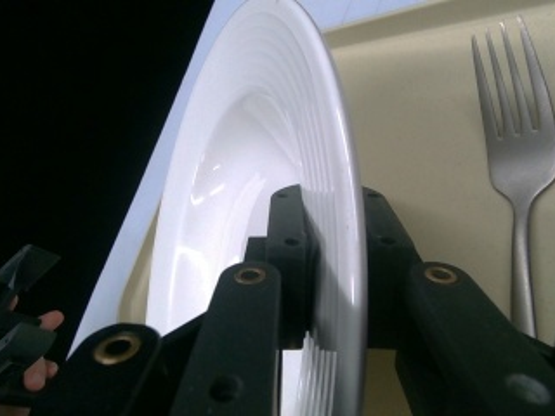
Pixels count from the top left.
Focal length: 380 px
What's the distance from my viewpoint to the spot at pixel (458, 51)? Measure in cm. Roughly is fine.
17cm
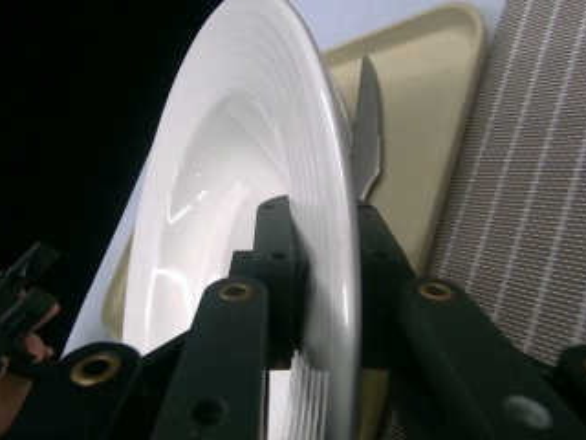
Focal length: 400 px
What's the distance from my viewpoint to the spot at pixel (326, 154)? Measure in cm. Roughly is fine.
8cm
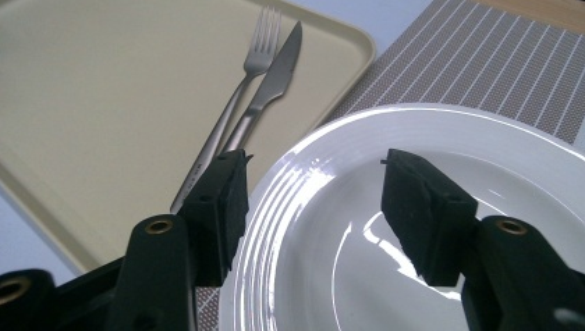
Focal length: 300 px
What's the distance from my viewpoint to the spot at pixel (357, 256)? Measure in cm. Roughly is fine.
17cm
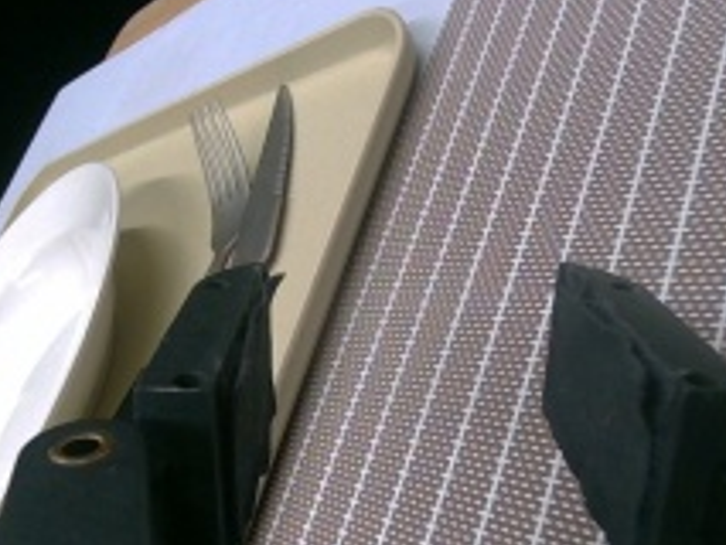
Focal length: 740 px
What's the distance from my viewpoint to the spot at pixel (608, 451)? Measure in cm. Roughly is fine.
8cm
